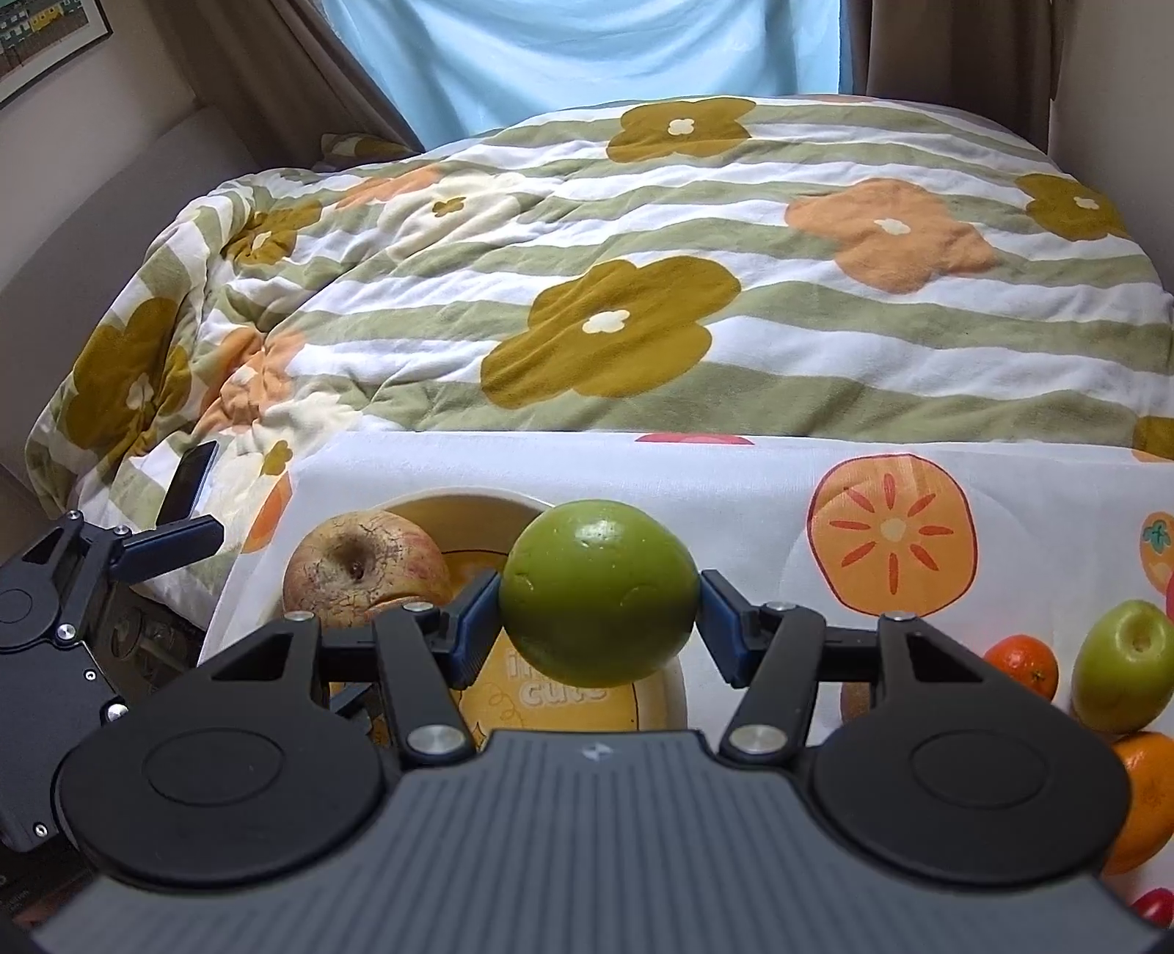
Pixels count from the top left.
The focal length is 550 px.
The plate near 676,698 and the wrinkled apple near 364,566: which one is nearer to the camera?
(a) the plate
(b) the wrinkled apple
a
How far into the scene is the green apple near 599,595, counting from the camera?
(a) 9.8 inches
(b) 4.6 inches
b
I'd like to know the width of the green apple near 599,595.
(a) 1.9 inches
(b) 4.1 inches
(c) 2.8 inches
a
Tell me the distance from the viewpoint to the small mandarin near 1024,665.
(a) 5.6 inches
(b) 2.9 inches
a
